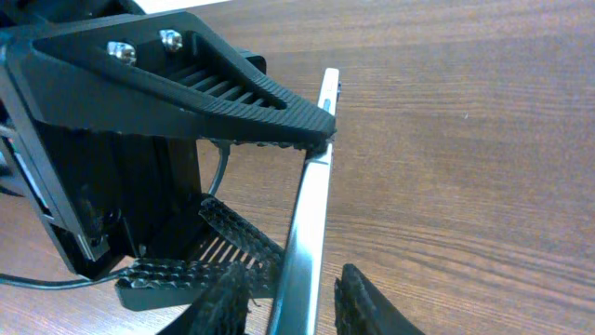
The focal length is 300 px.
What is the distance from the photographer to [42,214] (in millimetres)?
112

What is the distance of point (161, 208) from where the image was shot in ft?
0.490

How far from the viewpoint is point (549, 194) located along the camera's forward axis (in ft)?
0.844

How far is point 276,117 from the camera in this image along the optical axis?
3.38 inches

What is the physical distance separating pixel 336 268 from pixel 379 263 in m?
0.042

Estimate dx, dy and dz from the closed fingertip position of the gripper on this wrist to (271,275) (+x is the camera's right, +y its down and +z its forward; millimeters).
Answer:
(-10, 12, 34)

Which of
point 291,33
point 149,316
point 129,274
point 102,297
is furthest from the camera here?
point 291,33

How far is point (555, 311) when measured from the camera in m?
0.223

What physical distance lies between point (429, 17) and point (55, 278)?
2.051 feet

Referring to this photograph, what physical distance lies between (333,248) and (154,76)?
0.846ft

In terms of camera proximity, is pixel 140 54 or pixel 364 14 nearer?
pixel 140 54

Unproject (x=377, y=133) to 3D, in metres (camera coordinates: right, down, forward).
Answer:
(0.095, -0.038, 0.344)

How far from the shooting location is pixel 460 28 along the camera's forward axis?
1.211 ft

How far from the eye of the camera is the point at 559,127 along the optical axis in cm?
27.9

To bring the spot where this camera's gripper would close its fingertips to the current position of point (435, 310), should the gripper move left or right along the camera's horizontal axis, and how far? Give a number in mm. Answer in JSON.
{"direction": "right", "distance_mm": 117}

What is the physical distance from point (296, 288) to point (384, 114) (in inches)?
12.22

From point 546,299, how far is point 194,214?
0.868 feet

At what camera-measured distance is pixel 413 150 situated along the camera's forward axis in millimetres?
320

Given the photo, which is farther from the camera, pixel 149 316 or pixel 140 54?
pixel 149 316

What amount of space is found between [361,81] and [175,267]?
1.074 feet

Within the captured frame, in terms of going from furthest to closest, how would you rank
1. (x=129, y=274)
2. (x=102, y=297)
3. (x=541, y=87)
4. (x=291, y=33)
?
1. (x=291, y=33)
2. (x=102, y=297)
3. (x=541, y=87)
4. (x=129, y=274)

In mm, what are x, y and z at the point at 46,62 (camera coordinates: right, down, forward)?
(-60, -25, 73)

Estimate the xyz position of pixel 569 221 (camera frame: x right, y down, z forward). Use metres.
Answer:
(0.225, 0.044, 0.244)

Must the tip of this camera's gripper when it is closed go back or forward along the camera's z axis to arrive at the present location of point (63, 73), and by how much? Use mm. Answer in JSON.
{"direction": "back", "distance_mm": 20}

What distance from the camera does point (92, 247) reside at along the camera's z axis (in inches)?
4.81

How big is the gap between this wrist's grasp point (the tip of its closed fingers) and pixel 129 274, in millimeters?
79
